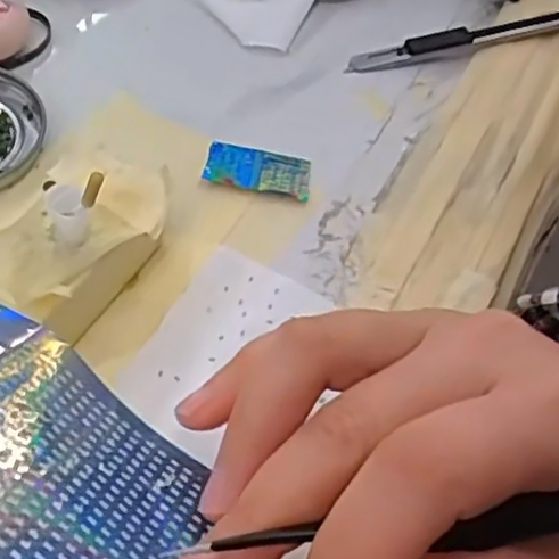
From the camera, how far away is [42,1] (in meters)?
0.372

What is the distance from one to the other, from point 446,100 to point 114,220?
189 millimetres

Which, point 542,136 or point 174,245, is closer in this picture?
point 174,245

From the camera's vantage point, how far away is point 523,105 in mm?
376

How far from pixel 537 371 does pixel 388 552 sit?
0.175ft

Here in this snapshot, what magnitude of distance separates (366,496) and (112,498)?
0.199 feet

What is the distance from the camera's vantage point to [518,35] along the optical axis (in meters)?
0.404

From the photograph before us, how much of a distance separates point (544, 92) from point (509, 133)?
0.044 meters

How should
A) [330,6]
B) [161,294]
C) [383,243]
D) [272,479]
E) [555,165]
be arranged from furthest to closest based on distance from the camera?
[330,6] → [555,165] → [383,243] → [161,294] → [272,479]

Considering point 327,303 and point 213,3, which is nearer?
point 327,303

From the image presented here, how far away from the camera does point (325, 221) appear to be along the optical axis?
0.320 meters

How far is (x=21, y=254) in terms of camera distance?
242 millimetres

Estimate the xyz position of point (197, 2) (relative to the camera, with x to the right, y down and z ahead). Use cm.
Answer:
(-4.3, -14.4, 39.2)

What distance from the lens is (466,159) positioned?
34.8cm

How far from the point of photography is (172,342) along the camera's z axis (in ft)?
0.884

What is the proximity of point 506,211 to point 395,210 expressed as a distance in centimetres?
4.7

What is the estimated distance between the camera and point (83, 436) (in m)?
0.180

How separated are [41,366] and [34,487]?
0.119ft

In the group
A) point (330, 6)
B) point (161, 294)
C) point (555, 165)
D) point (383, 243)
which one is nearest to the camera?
point (161, 294)

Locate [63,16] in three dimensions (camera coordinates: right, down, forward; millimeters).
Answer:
(-109, -133, 368)

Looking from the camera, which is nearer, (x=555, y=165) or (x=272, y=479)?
(x=272, y=479)

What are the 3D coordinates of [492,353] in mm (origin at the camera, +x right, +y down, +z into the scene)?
(47, 17, 178)

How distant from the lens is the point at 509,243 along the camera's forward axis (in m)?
0.329
